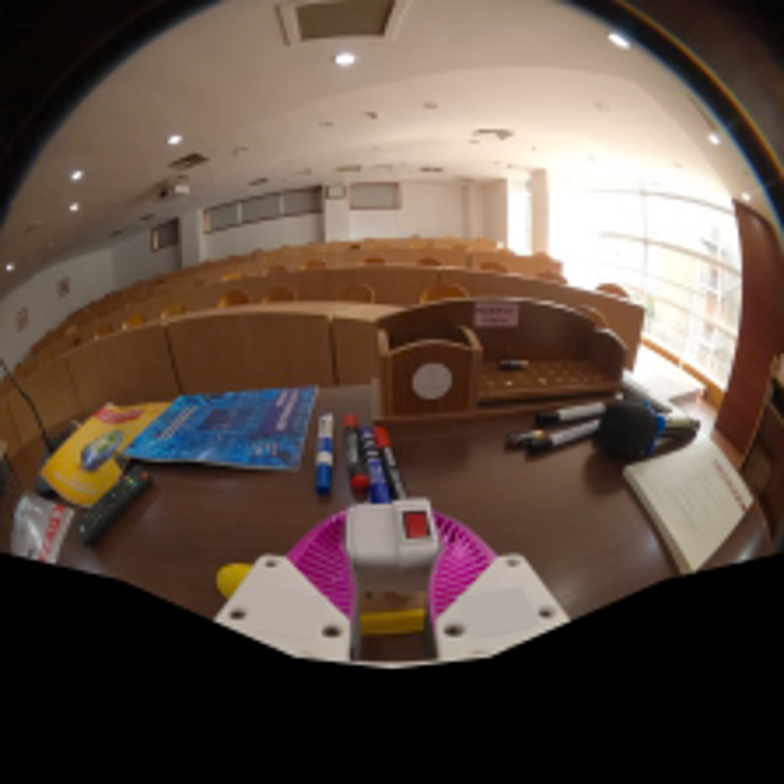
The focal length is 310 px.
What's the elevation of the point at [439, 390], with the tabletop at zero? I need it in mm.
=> It's 47 mm up.
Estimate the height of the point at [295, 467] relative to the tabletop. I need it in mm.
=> Its height is 0 mm.
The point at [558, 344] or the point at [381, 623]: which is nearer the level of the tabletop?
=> It's the point at [381, 623].
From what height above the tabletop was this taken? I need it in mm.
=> It's 226 mm up.
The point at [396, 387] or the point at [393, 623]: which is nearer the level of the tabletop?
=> The point at [393, 623] is lower.
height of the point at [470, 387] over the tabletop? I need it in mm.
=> It's 49 mm up.
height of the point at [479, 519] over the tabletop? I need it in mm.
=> Its height is 0 mm.
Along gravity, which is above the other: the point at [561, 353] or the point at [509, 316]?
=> It's the point at [509, 316].
